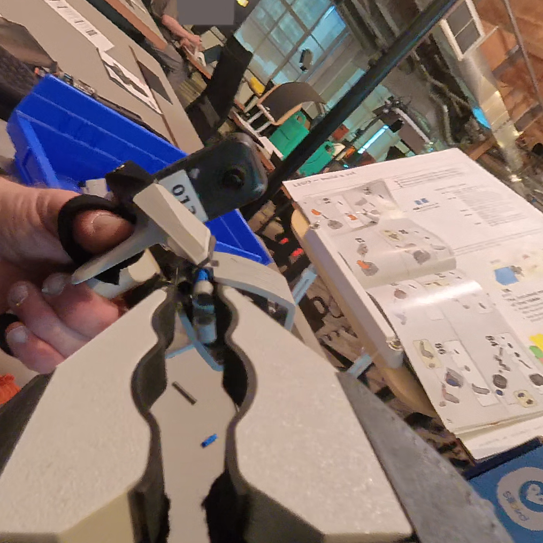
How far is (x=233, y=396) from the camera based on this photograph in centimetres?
10.8

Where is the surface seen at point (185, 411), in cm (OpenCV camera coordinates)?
(-8.9, 14.3, 40.5)

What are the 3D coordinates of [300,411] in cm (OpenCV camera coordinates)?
(0.5, 2.8, 8.4)

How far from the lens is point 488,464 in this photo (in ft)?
1.222

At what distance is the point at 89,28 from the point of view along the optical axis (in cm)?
133.9

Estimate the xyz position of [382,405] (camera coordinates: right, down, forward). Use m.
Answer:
(0.021, 0.028, 0.089)

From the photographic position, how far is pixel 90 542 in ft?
0.182

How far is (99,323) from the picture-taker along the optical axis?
0.715ft

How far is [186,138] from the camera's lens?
1.298 m

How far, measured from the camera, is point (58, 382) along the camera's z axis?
0.082m

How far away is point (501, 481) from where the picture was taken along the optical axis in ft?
1.191

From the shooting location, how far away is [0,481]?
59 millimetres
